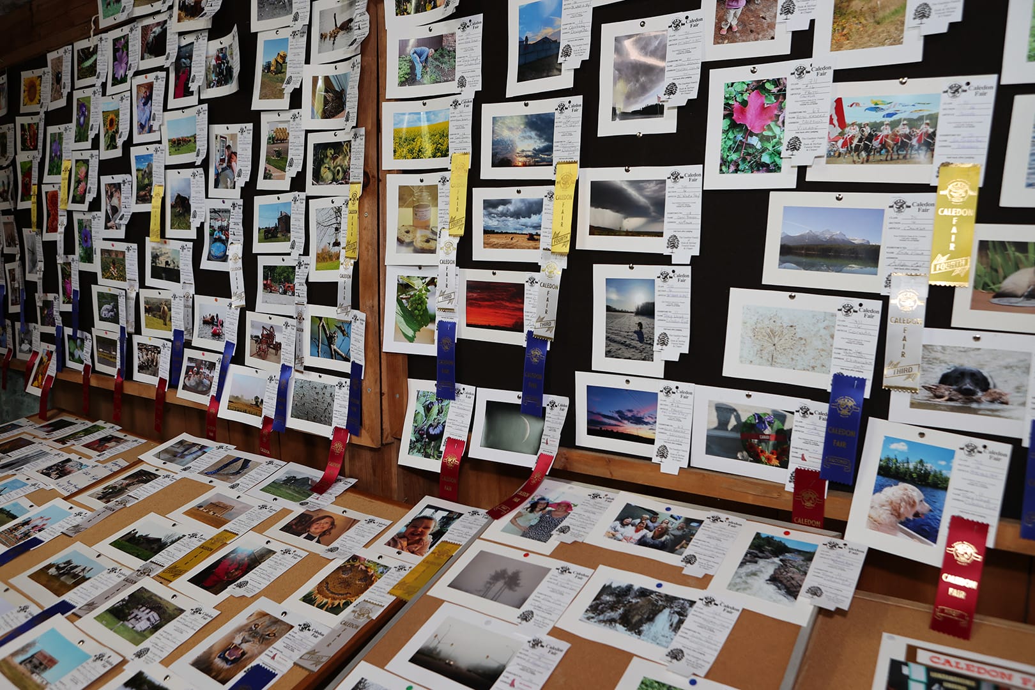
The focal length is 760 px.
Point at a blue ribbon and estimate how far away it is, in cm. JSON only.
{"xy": [843, 429], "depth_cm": 112.3}
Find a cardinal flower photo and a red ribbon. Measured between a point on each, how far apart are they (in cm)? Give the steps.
Cardinal flower photo: pixel (752, 126), depth ≈ 114.0 cm
Red ribbon: pixel (959, 577), depth ≈ 103.6 cm
Offset across the image ≈ 69.4 cm
Depth offset = 114.0 - 103.6 = 10.4 cm
Straight-line distance = √(offset across the image² + depth offset²) = √(69.4² + 10.4²) = 70.2 cm
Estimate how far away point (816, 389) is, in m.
1.150
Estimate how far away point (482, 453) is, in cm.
142.6
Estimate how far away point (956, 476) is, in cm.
106.2
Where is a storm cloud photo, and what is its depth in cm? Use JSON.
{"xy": [639, 76], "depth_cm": 120.8}
